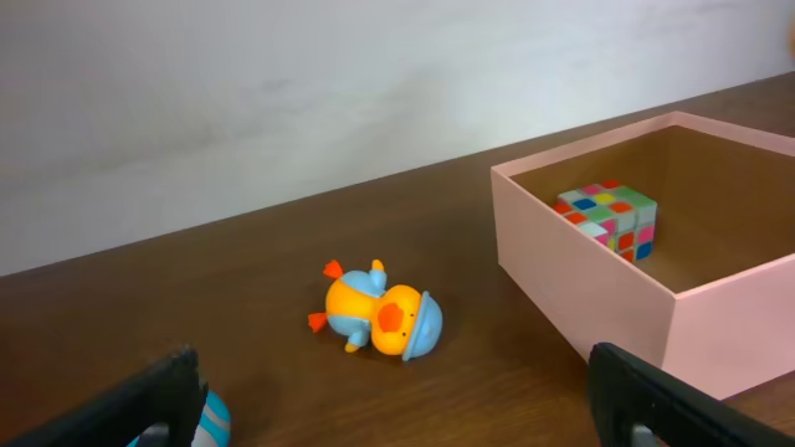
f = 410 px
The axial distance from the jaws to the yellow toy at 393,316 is 16 cm.
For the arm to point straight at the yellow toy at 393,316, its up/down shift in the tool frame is 12 cm down.
